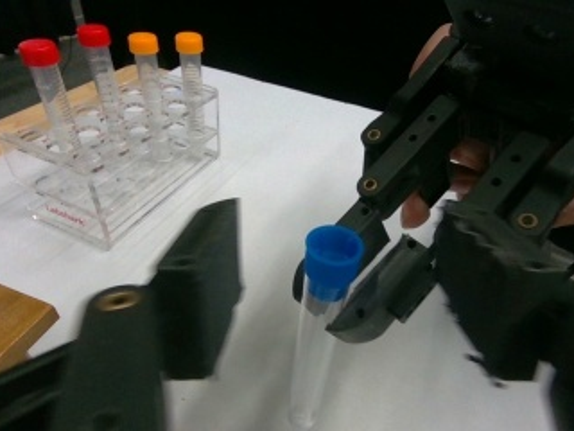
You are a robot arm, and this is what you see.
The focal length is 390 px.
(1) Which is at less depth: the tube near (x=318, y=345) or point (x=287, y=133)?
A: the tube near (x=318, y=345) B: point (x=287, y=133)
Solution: A
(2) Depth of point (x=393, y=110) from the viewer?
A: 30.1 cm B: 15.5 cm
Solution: B
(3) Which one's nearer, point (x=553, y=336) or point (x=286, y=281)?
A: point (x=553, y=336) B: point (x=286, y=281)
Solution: A
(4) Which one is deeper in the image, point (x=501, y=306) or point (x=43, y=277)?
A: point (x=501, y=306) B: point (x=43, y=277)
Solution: B
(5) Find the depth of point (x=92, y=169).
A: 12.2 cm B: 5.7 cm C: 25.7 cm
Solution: C
